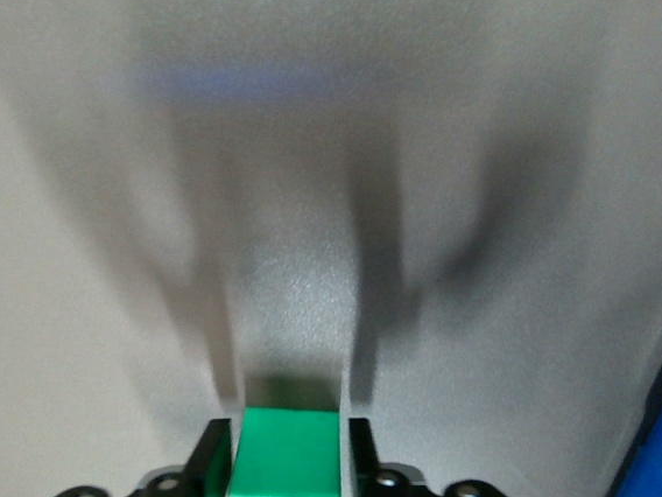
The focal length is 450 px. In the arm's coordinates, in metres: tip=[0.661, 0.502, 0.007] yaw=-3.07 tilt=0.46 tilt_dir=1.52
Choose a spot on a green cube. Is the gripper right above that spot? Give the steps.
Green cube: pixel (286, 490)
Going straight down, the gripper lands at: (289, 440)
Offset right in the picture: about 0.002 m
Offset up in the picture: about 0.009 m, ignoring height (the point only appears below the landing spot because of the viewpoint)
Picture right, in the arm's axes = (cos(yaw), sin(yaw)) = (cos(-3.07), sin(-3.07)) = (-0.997, -0.072)
Picture up, in the arm's axes = (-sin(yaw), cos(yaw)) = (0.072, -0.997)
Move = offset right * picture right + offset up * picture up = 0.002 * (-0.997, -0.072) + 0.009 * (0.072, -0.997) = (-0.001, -0.009) m
Target = tip + move = (0.661, 0.502) + (-0.001, -0.009) = (0.660, 0.493) m
Distance to move = sqrt((-0.001)^2 + (-0.009)^2) = 0.009 m
Lined up (within 0.02 m)? 0.009 < 0.02, so yes
